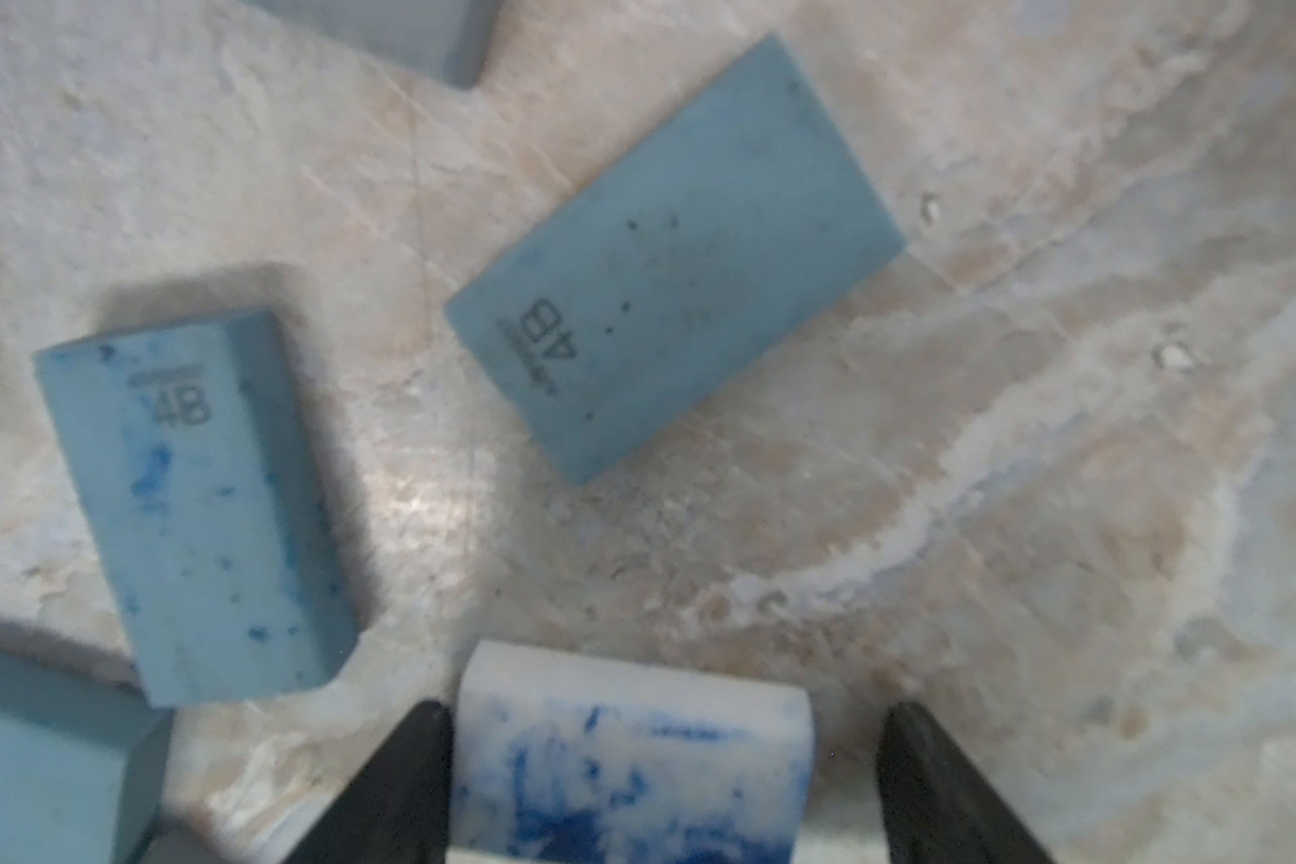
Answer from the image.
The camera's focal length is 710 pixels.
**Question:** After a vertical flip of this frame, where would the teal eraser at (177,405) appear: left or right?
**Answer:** Left.

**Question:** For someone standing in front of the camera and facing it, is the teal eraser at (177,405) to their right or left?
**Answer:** Right.

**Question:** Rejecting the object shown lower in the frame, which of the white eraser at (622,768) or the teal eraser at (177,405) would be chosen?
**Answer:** The teal eraser.

